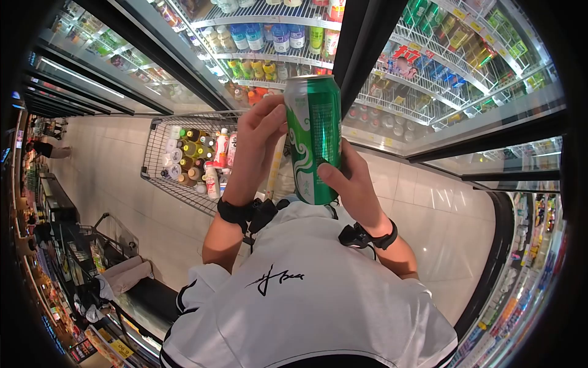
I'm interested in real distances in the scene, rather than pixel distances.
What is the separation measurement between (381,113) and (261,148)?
1.081 m

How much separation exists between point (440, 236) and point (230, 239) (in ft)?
6.729

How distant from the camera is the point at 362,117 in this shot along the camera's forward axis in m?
1.064

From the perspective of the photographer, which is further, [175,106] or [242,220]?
[175,106]

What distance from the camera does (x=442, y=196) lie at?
7.887 ft

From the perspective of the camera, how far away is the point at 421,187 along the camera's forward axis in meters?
1.406

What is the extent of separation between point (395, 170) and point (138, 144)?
8.469ft

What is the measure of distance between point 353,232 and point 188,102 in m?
1.429

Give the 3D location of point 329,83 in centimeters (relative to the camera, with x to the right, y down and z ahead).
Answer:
(4.5, -10.2, 18.3)

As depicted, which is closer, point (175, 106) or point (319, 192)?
point (319, 192)

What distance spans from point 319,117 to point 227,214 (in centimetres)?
20.6

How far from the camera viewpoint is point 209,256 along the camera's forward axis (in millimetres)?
333

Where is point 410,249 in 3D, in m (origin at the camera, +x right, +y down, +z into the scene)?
(0.256, 0.150, 0.312)

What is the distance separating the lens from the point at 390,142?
3.623 ft

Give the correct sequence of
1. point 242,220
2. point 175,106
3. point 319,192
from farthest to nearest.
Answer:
point 175,106 → point 242,220 → point 319,192

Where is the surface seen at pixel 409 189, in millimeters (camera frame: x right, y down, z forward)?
(1071, 101, 1407)

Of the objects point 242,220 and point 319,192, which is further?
point 242,220

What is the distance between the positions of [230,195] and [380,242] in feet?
0.823

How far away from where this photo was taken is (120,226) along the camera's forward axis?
159.9 cm

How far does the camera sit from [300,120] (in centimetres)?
19.4

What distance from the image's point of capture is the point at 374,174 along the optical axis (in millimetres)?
1452

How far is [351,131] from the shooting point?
46.44 inches

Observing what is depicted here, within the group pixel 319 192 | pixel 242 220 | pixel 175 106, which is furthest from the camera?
pixel 175 106
